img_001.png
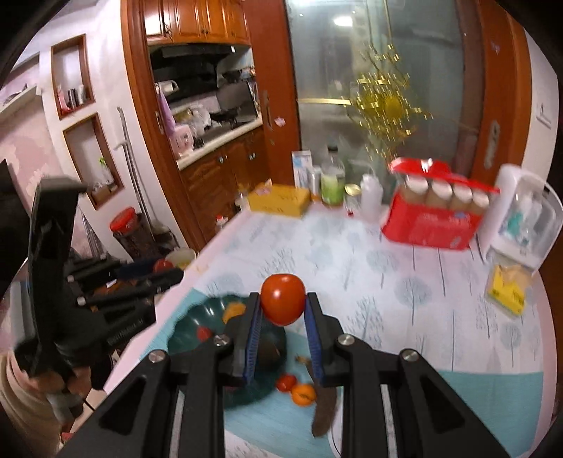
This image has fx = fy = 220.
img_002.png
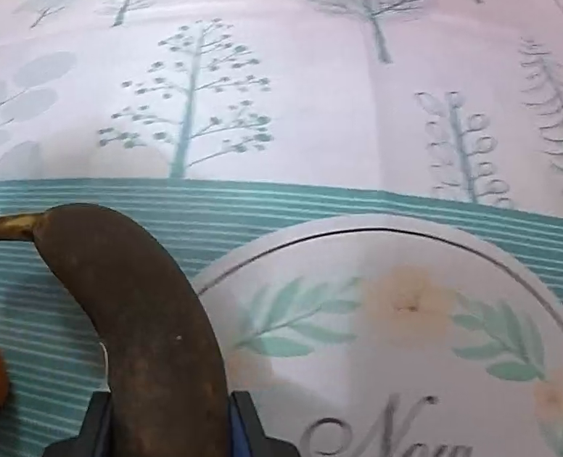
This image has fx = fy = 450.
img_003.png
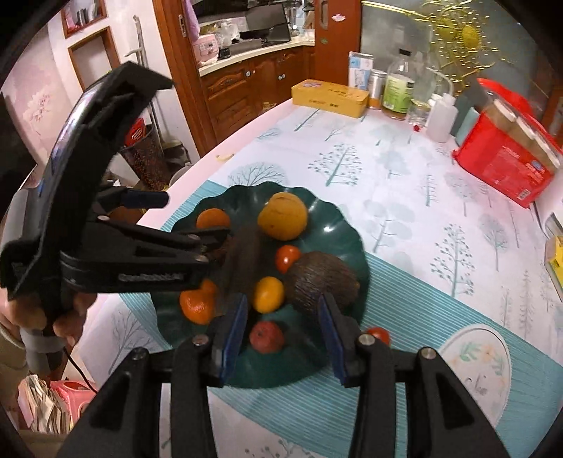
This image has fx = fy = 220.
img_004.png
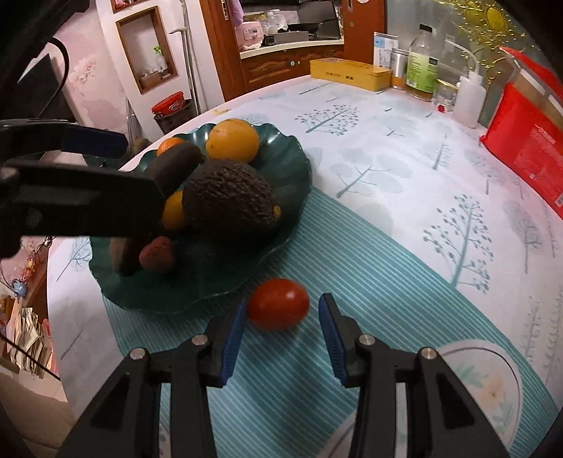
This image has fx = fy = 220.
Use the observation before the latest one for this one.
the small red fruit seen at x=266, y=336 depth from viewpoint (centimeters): 17.6
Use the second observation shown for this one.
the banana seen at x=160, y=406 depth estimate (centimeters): 9.1
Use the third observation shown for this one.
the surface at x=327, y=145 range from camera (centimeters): 36.1
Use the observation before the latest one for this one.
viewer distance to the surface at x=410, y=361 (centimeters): 6.3
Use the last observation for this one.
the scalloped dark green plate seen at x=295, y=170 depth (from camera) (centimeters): 17.8
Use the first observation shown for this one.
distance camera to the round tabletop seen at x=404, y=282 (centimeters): 43.5
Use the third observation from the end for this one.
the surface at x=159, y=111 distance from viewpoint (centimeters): 20.7
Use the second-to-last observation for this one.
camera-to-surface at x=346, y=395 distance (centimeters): 16.6
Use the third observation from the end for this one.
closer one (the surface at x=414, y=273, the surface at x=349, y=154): surface at x=414, y=273
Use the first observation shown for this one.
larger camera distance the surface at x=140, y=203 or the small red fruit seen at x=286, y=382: surface at x=140, y=203
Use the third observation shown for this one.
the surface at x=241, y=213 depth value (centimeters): 27.2
